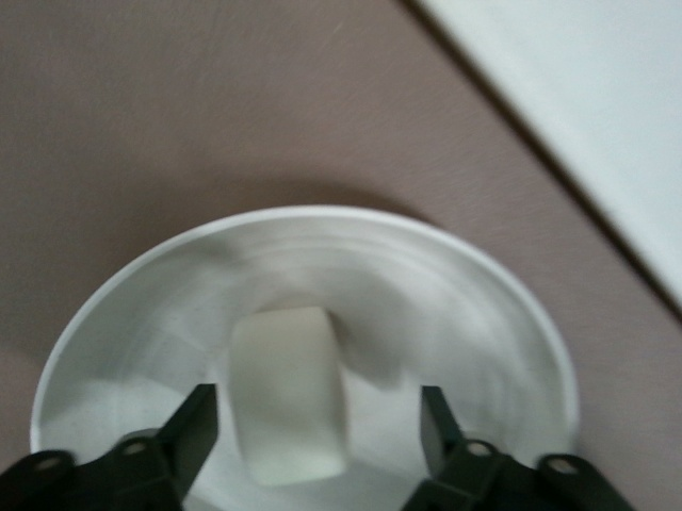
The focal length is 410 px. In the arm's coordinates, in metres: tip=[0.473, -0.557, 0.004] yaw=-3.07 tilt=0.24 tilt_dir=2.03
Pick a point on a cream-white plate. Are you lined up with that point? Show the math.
Cream-white plate: pixel (129, 293)
Going straight down, the gripper lands at: (318, 416)
Gap right in the image ≈ -0.064 m
Gap up in the image ≈ 0.056 m
Image right, in the arm's axes = (cos(yaw), sin(yaw)) = (cos(-3.07), sin(-3.07)) = (-0.997, -0.072)
Image up, in the arm's axes = (-sin(yaw), cos(yaw)) = (0.072, -0.997)
Move = gap right * image right + gap up * image up = -0.064 * (-0.997, -0.072) + 0.056 * (0.072, -0.997) = (0.068, -0.051) m
Goal = tip + move = (0.473, -0.557) + (0.068, -0.051) = (0.541, -0.608) m
Length of the move = sqrt(0.068^2 + (-0.051)^2) = 0.085 m
Lined up (within 0.02 m)? 0.085 >= 0.02, so no
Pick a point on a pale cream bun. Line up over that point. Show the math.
Pale cream bun: pixel (289, 395)
Going straight down, the gripper lands at: (318, 416)
Gap right in the image ≈ -0.009 m
Gap up in the image ≈ 0.024 m
Image right, in the arm's axes = (cos(yaw), sin(yaw)) = (cos(-3.07), sin(-3.07)) = (-0.997, -0.072)
Image up, in the arm's axes = (-sin(yaw), cos(yaw)) = (0.072, -0.997)
Move = gap right * image right + gap up * image up = -0.009 * (-0.997, -0.072) + 0.024 * (0.072, -0.997) = (0.011, -0.023) m
Goal = tip + move = (0.473, -0.557) + (0.011, -0.023) = (0.484, -0.580) m
Length of the move = sqrt(0.011^2 + (-0.023)^2) = 0.025 m
Lined up before moving (within 0.02 m)? 0.025 >= 0.02, so no
